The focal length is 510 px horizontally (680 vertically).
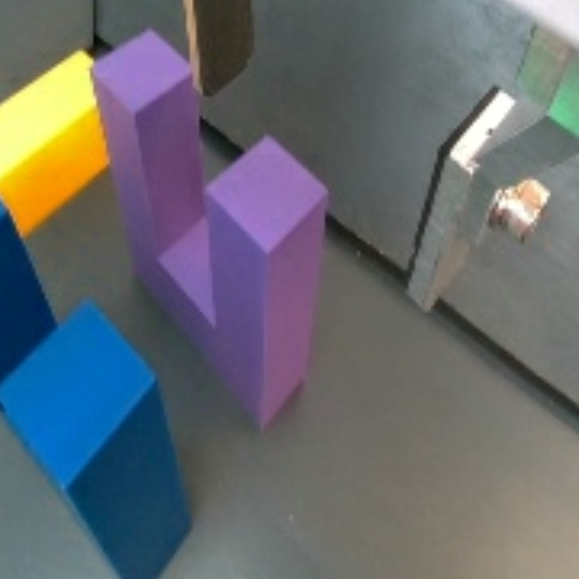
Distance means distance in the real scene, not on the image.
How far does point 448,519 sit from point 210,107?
0.735 feet

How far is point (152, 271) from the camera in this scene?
0.249 m

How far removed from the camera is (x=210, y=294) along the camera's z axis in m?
0.227

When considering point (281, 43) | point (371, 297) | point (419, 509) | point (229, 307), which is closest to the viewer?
point (229, 307)

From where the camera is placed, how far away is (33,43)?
32.6cm

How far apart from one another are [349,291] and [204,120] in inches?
5.18

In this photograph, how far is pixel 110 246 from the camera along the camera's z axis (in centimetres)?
28.1

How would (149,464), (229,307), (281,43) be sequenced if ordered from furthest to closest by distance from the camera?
(281,43), (229,307), (149,464)

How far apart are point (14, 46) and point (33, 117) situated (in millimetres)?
79

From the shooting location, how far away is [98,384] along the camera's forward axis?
0.133m

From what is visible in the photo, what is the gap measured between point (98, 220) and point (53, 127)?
45mm

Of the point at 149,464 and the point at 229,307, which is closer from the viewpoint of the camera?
the point at 149,464

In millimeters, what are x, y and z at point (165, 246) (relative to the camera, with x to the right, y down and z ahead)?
(-58, -15, 235)

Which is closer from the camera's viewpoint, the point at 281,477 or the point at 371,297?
the point at 281,477

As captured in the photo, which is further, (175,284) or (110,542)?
(175,284)

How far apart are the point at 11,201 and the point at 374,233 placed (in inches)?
7.69

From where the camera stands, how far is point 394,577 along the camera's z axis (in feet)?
0.700

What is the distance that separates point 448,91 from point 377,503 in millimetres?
160

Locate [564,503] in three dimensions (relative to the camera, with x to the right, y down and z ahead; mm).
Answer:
(125, 73, 232)

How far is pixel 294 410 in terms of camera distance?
0.244 metres

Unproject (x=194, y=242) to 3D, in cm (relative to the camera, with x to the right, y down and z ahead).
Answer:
(-4.5, -1.7, 24.0)

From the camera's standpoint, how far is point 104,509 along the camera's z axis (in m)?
0.142

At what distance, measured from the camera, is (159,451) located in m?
0.156
